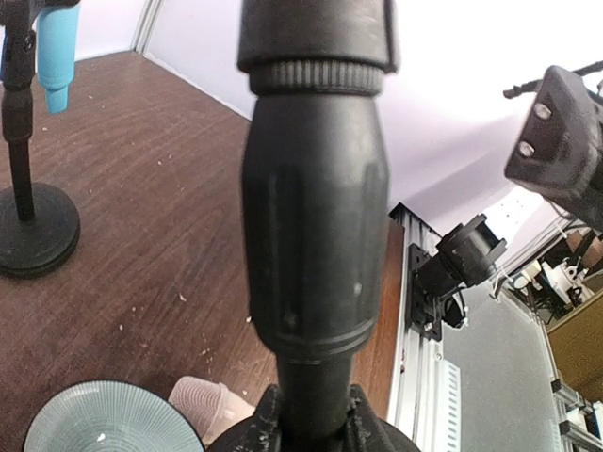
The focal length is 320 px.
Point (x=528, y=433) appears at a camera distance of 39.0 cm.
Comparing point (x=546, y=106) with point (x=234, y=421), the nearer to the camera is point (x=546, y=106).
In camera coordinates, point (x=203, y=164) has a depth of 41.9 cm.
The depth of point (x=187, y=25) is 55.0 cm.
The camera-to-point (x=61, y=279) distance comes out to 21.8 cm.
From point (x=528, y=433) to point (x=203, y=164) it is 69.5 cm.
